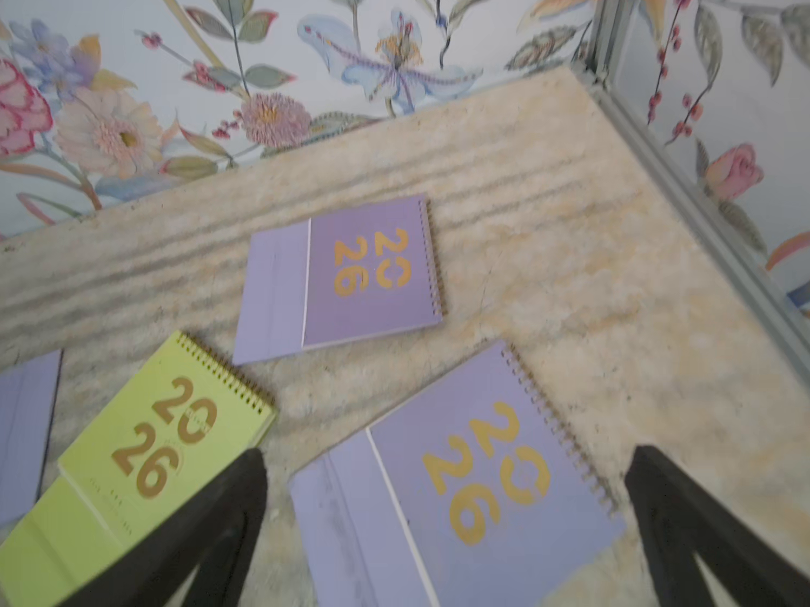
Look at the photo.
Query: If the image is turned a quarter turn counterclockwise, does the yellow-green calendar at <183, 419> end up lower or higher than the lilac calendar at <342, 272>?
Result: lower
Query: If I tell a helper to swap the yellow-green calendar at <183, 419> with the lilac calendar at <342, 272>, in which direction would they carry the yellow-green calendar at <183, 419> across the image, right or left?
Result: right
